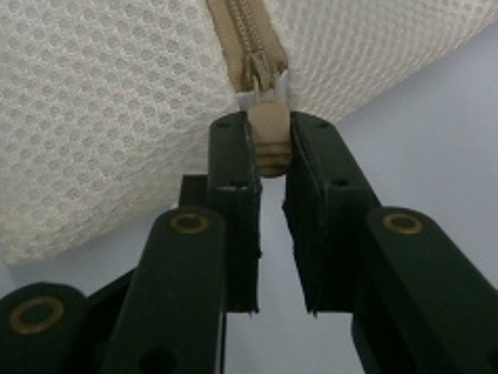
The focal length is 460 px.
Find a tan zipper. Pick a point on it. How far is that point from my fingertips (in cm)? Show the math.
Where the fingertips would meet: pixel (264, 148), depth ≈ 11.2 cm
Tan zipper: pixel (255, 57), depth ≈ 10.3 cm
Forward = object depth - fingertip depth = 10.3 - 11.2 = -0.9 cm
Right of the fingertips ≈ -0.3 cm
Down from the fingertips ≈ -2.1 cm
Straight-line distance = √(forward² + right² + down²) = √((-0.9)² + (-0.3)² + (-2.1)²) = 2.3 cm
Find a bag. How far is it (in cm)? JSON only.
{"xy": [135, 1], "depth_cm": 10.4}
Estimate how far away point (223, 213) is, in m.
0.07
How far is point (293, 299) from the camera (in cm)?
15.8
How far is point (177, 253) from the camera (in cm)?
6.3
